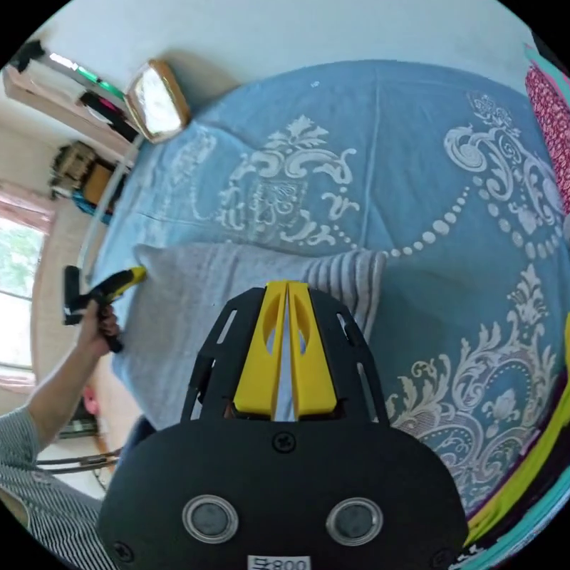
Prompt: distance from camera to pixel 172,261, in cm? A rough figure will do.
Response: 44 centimeters

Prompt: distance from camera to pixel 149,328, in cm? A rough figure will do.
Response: 41 centimeters

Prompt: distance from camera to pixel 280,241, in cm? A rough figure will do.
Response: 33 centimeters

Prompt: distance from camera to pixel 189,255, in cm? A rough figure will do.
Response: 41 centimeters

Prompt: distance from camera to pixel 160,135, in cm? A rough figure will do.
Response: 80 centimeters

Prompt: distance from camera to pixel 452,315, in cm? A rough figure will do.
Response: 19 centimeters

